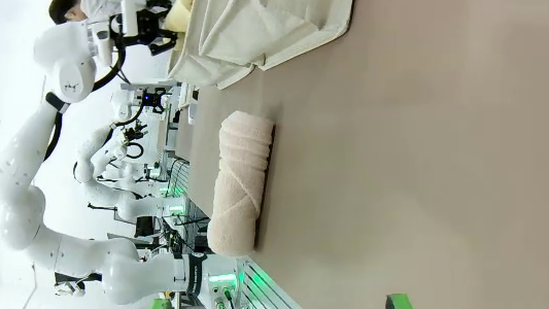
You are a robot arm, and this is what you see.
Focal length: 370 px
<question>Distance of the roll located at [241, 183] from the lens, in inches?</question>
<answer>About 21.1 in.</answer>
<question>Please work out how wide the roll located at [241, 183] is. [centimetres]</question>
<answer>Probably around 7.5 cm.</answer>
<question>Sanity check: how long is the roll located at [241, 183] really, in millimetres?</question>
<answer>It comes to about 209 mm.</answer>
